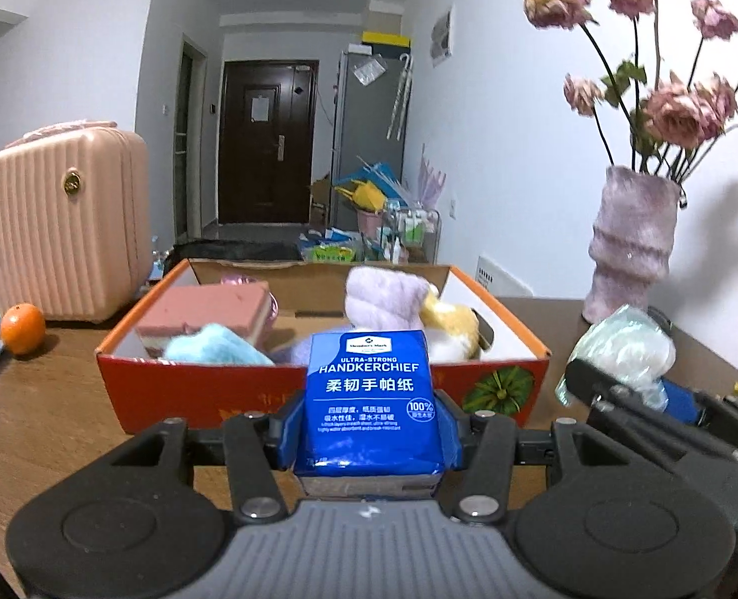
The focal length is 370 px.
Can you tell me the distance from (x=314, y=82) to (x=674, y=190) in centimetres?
460.5

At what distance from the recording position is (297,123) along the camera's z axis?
4.242 meters

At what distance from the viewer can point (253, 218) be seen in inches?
182.47

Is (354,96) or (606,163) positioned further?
(354,96)

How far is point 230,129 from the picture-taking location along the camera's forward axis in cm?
412.1

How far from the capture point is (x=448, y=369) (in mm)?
241

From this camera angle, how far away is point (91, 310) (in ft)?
1.172

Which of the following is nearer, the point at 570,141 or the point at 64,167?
the point at 64,167

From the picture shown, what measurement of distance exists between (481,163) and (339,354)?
1531mm

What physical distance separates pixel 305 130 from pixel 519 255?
12.757ft

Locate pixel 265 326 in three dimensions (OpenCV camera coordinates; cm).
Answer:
(-8.5, 2.2, 29.8)

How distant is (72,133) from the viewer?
0.286 m

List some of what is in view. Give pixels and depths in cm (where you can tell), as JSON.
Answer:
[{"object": "blue handkerchief pack", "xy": [371, 403], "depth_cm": 13.8}, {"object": "pink sponge block", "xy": [206, 313], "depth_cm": 27.2}, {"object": "yellow plush", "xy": [451, 323], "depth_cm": 33.7}, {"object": "desk", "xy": [49, 423]}, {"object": "lilac plush", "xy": [383, 296], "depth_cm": 28.8}]

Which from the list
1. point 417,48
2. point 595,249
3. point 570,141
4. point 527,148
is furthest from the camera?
point 417,48

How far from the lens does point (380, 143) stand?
280.2 centimetres

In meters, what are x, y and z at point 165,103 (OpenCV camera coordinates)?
(-1.704, -1.658, 2.482)

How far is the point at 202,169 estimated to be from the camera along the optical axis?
367.0cm

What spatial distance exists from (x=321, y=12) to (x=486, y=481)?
4869 mm
